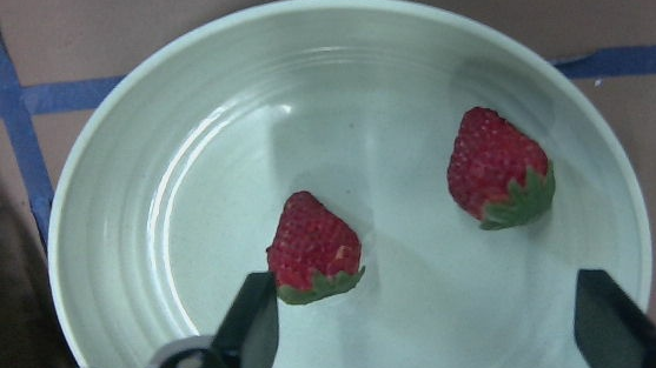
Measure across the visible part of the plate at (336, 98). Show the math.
Real size ≈ 18.5 cm
Edge pixels: (52, 216), (647, 219)
Apparent size = √((647 - 52)² + (219 - 216)²) = 595 px
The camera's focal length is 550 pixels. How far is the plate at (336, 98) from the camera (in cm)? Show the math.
Depth = focal length × real size / apparent size = 550 × 18.5 / 595 = 17.1 cm
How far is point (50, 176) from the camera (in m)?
0.195
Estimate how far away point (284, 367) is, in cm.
21.5
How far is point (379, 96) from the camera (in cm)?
17.7
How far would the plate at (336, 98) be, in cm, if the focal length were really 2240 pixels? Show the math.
Depth = focal length × real size / apparent size = 2240 × 18.5 / 595 = 69.6 cm
